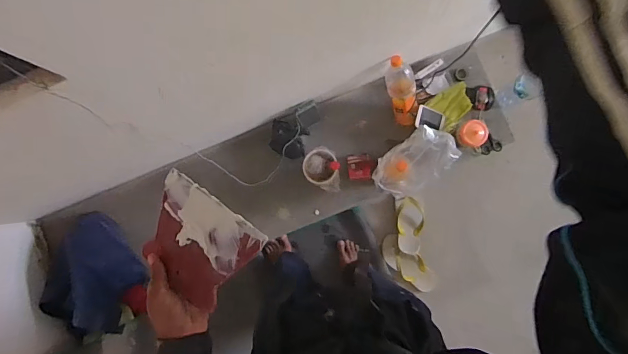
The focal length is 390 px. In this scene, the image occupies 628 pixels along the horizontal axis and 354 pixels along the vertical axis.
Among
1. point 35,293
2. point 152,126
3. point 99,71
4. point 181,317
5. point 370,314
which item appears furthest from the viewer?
point 35,293

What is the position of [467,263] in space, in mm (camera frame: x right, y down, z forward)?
(496, 280, 1267)

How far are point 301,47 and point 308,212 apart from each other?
20.66 inches

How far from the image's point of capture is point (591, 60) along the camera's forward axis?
249 millimetres

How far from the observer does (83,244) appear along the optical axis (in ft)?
4.234

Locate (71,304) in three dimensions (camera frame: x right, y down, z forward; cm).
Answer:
(-70.4, 36.9, 113.8)

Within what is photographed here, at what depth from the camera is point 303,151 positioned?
1.245 meters

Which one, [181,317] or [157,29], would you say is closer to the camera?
[181,317]

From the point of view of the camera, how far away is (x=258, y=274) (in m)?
1.343

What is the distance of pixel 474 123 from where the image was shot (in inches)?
46.57

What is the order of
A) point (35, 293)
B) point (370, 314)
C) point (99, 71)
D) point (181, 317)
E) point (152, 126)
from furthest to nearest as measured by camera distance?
1. point (35, 293)
2. point (152, 126)
3. point (99, 71)
4. point (370, 314)
5. point (181, 317)

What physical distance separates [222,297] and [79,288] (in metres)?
0.418

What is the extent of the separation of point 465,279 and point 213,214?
1.034 metres

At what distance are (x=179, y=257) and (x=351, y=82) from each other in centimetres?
91.0

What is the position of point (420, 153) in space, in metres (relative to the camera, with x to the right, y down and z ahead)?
(0.289, -0.064, 1.062)

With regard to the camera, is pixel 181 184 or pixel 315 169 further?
pixel 315 169

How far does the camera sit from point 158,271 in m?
0.488

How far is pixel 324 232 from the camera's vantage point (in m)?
1.426

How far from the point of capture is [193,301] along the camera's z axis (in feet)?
1.560

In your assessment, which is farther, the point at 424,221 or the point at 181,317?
the point at 424,221

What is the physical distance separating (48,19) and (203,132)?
492 millimetres

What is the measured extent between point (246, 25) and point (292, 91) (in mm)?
247

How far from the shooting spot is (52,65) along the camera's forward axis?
86.7cm
